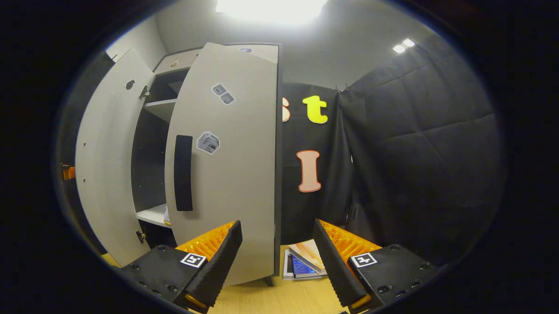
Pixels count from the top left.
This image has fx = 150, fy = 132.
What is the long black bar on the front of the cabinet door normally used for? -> Opening and closing the door
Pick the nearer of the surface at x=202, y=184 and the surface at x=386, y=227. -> That's the surface at x=202, y=184.
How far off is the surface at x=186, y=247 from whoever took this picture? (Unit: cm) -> 7.4 cm or so.
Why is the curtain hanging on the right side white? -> The curtain on the right isn't white; it is black.
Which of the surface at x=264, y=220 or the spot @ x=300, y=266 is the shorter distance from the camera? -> That's the surface at x=264, y=220.
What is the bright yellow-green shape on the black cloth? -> A letter t
